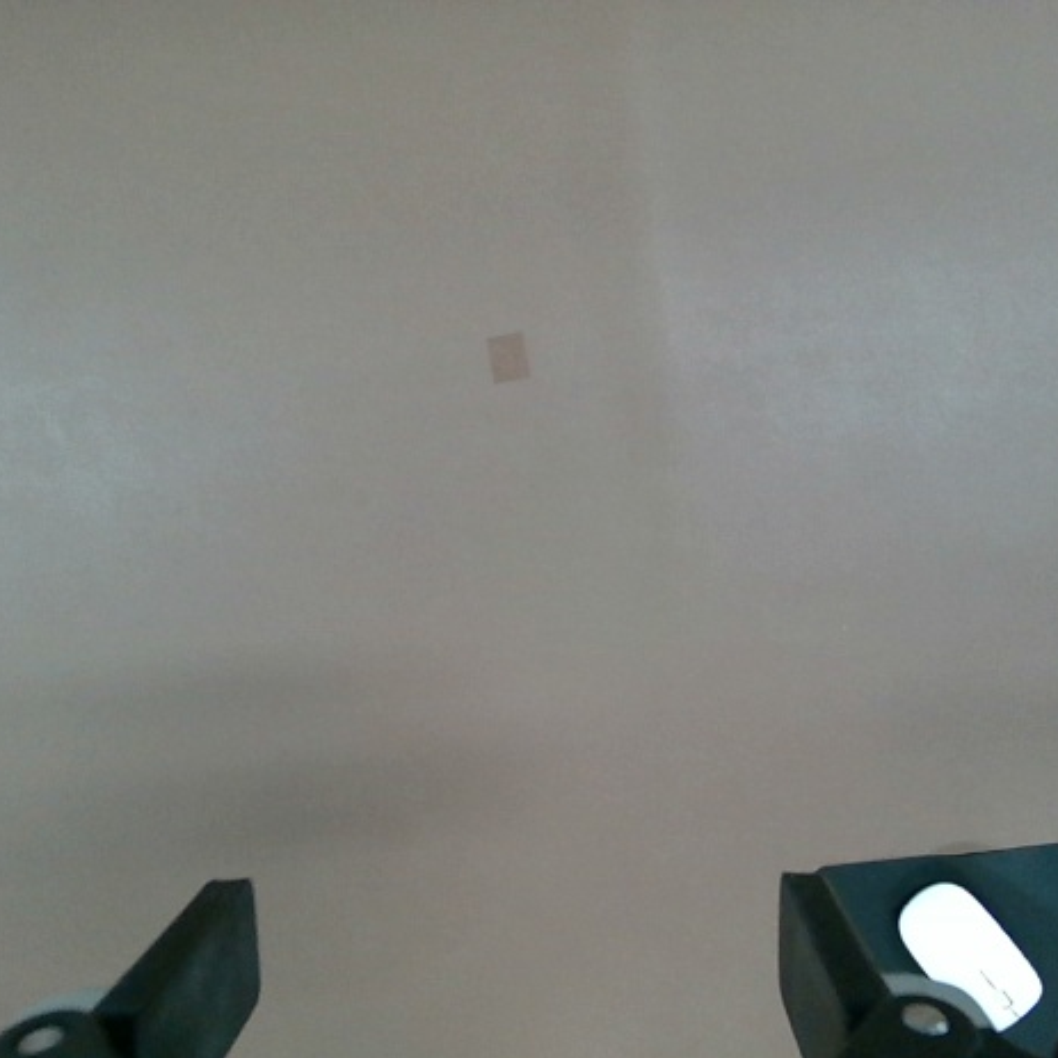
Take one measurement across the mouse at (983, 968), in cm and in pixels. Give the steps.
Actual size ≈ 10.6 cm
Edge pixels: (912, 897), (1027, 1012)
Size in the image = √((1027 - 912)² + (1012 - 897)²) = 163 px
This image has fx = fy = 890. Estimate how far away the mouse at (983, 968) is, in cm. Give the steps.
Distance = focal length × actual size / size in the image = 890 × 10.6 / 163 = 57.9 cm
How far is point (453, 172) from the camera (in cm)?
56.1
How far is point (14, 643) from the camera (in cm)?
58.1
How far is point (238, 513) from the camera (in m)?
0.576
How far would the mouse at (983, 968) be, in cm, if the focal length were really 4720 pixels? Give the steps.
Distance = focal length × actual size / size in the image = 4720 × 10.6 / 163 = 306.9 cm
